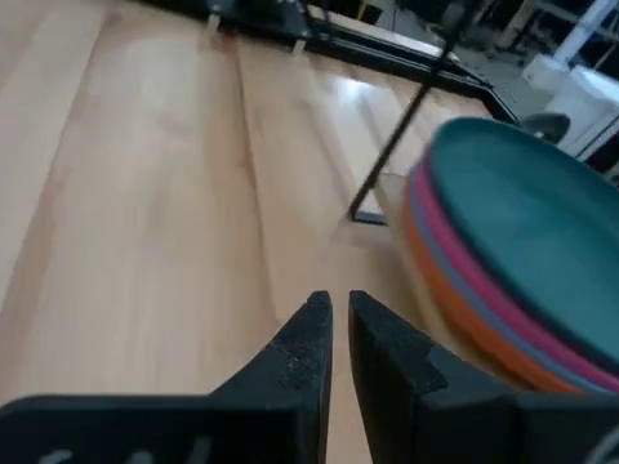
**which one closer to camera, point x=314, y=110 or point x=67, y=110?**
point x=67, y=110

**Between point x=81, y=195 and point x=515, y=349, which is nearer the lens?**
point x=515, y=349

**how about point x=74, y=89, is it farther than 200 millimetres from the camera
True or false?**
True

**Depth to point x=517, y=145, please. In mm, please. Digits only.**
303

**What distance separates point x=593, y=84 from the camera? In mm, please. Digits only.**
2402

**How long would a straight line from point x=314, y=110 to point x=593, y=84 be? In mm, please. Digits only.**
2655

